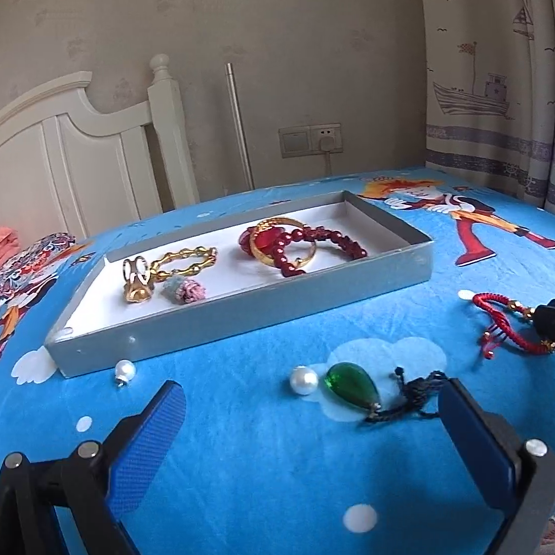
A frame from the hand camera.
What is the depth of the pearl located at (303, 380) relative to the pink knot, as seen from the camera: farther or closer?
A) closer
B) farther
A
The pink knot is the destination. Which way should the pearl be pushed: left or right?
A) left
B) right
A
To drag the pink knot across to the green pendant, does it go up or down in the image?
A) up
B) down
B
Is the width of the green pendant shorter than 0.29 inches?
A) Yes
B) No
B
